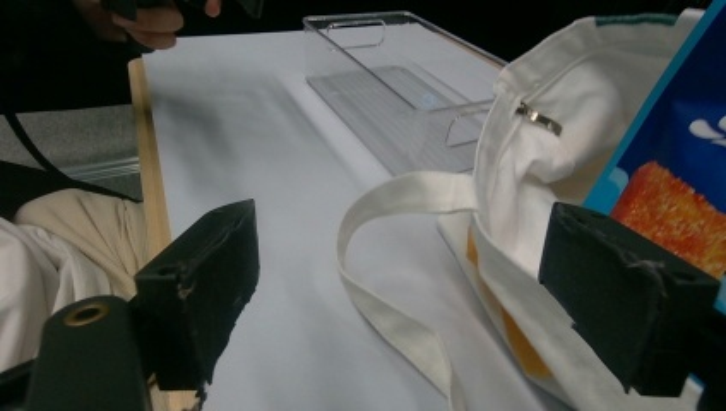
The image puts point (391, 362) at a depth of 216 mm.
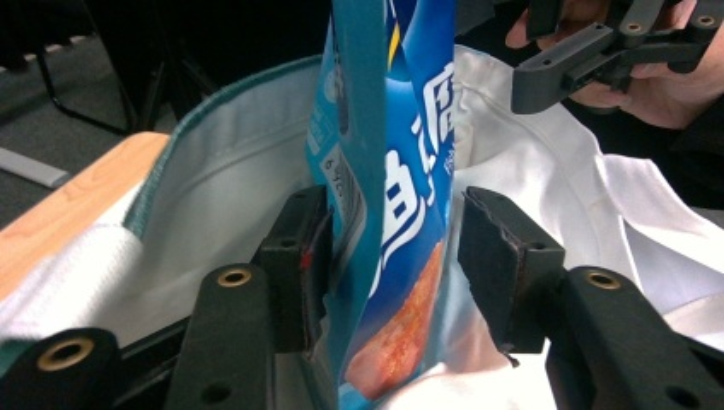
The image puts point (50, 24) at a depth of 1782 mm.
